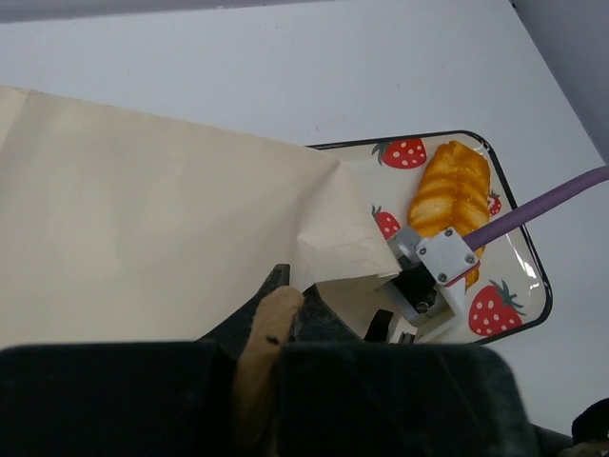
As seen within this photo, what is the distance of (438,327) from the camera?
0.544 feet

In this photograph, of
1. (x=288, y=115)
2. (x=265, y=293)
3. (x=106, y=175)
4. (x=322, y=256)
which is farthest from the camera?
(x=288, y=115)

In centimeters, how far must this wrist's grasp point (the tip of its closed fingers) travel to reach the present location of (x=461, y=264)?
6.9

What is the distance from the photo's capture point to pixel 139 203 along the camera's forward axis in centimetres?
32.8

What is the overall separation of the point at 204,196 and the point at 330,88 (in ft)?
0.829

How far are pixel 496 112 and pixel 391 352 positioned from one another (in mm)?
614

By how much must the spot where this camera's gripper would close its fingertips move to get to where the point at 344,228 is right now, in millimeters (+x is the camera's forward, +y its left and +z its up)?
(8, -22, 18)

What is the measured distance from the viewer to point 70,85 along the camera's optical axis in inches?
15.41

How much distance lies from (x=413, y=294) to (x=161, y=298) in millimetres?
219

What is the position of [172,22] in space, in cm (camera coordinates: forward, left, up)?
(45.0, 16.4, 25.8)

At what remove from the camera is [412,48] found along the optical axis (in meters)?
0.545

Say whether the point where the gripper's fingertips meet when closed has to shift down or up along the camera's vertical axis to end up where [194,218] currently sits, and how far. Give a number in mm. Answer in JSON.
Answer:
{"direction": "up", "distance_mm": 29}

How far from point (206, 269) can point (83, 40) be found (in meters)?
0.313

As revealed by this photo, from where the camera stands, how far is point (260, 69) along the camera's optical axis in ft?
1.518

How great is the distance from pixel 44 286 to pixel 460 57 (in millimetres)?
609

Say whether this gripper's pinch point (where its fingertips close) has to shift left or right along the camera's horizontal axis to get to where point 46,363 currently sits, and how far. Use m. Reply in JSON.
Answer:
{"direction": "left", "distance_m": 0.018}

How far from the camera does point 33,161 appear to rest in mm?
338

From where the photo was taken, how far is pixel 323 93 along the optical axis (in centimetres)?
47.6

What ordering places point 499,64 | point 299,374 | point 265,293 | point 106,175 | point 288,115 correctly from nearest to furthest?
point 299,374 → point 265,293 → point 106,175 → point 288,115 → point 499,64

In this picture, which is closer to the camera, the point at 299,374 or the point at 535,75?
the point at 299,374

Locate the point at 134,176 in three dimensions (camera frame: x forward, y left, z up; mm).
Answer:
(338, 157, 52)

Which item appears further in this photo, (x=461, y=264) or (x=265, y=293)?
(x=461, y=264)

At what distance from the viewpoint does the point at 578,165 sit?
0.564 metres

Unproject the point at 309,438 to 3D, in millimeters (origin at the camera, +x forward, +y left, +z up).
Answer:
(29, 0, -16)

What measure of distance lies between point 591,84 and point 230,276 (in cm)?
68.4

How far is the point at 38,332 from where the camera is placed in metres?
0.291

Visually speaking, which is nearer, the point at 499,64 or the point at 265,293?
the point at 265,293
